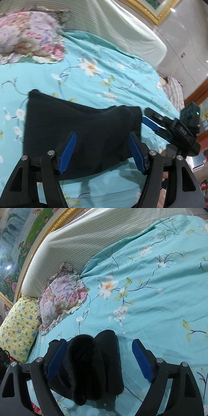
How far apart are the yellow patterned pillow seen at (18, 326) and the surface at (158, 255) in real space, point to point? (Unit: inches)
35.6 inches
How far apart are the surface at (115, 322) and the surface at (94, 311) in real space, point to point? (Unit: inches)
4.8 inches
How far apart are the surface at (39, 349) and the surface at (143, 315) in real space, point to point? (Unit: inches)
24.6 inches
How far apart are the surface at (91, 318) and the surface at (125, 352) in real space, point to point? (Unit: inches)
7.0 inches
how far away is the surface at (125, 352) from the camera in this shot
(Unit: inches)
6.7 inches
I want to know how far the yellow patterned pillow seen at (18, 326) is from the camera. (Unit: inches)
21.0 inches
Identify whichever of the surface at (94, 311) and the surface at (39, 349) lies farther from the camera.
the surface at (39, 349)
Range to the surface at (143, 315)? (Unit: inches)
7.3 inches
